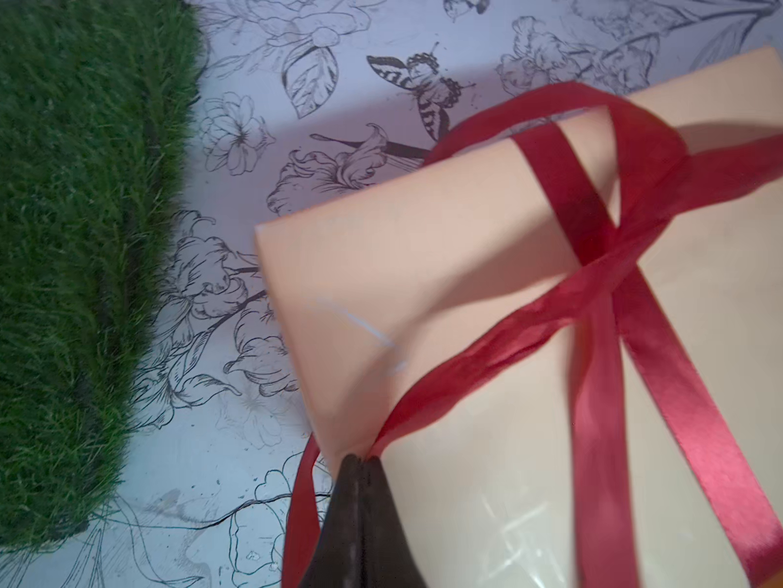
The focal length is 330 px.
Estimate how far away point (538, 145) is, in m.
0.127
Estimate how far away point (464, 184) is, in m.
0.122
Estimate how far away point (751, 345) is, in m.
0.115
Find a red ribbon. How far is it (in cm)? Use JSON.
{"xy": [612, 303], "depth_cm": 11.8}
